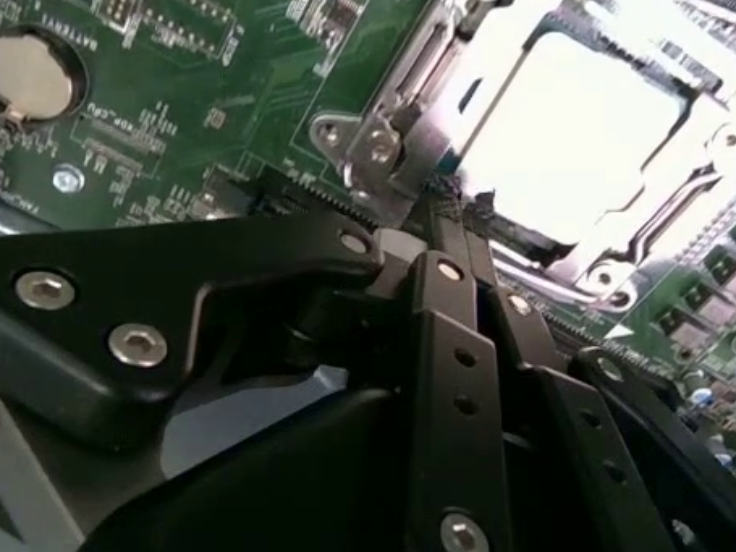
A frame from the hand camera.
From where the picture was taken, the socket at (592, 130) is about 14.5 cm away.
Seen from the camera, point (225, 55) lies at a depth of 15.0 cm.
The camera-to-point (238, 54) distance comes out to 14.9 cm.
